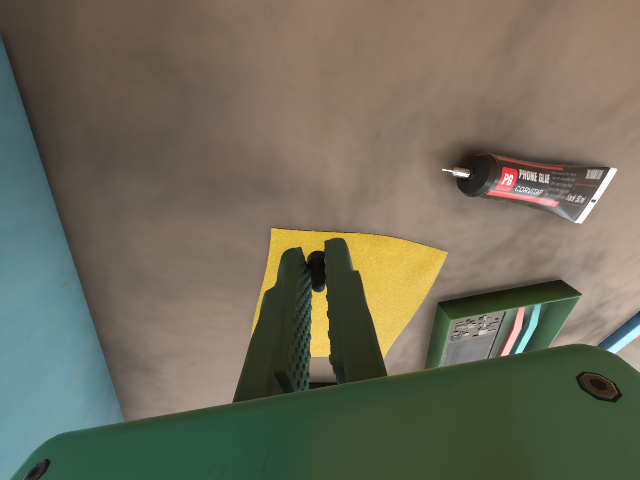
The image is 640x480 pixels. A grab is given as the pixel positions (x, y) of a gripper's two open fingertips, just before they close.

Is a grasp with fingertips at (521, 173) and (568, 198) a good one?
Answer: No

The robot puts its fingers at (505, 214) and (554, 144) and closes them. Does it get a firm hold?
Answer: Yes

